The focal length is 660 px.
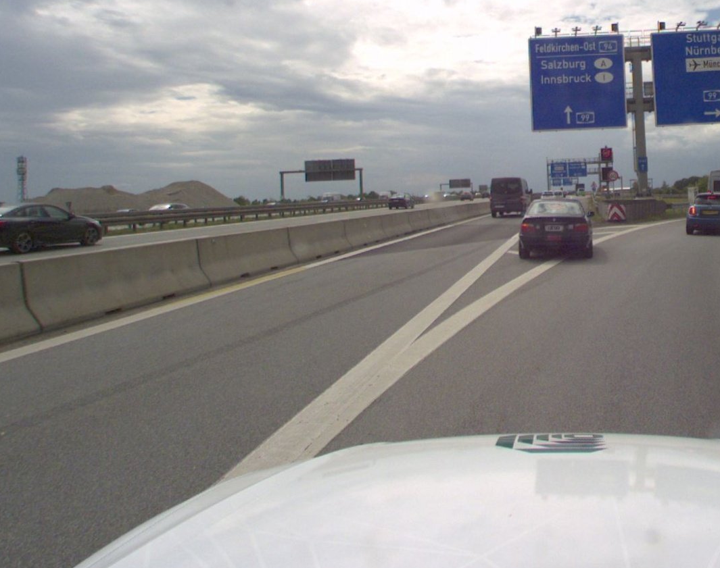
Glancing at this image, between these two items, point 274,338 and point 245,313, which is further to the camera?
point 245,313

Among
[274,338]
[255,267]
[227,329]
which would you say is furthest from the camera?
[255,267]

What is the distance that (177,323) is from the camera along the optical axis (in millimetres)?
9060

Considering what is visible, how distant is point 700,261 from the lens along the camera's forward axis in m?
12.6

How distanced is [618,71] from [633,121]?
3554 millimetres

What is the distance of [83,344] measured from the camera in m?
8.05

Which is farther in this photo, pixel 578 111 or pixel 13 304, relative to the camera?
pixel 578 111

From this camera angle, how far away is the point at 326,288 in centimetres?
1132

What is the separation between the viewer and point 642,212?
29.2 m

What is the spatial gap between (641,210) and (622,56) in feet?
38.5

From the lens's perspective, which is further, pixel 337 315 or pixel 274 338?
pixel 337 315

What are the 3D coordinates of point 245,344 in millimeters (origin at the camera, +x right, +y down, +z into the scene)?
(-1051, 578, 7416)

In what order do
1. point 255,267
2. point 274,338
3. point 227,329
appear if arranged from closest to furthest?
point 274,338 < point 227,329 < point 255,267

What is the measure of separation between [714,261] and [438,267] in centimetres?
582

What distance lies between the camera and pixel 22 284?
8.84 meters

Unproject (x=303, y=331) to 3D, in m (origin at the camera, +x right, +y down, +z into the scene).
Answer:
(-0.54, 0.50, 7.96)

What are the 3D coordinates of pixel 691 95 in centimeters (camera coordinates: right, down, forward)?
(1928, -1069, 3423)

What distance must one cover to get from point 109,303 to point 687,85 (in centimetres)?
3483

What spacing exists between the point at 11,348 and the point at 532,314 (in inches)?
217

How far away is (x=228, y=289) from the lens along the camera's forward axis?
11.9 meters

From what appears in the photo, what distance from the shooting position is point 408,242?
2041cm

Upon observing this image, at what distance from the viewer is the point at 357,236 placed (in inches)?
773

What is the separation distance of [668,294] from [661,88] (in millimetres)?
31245
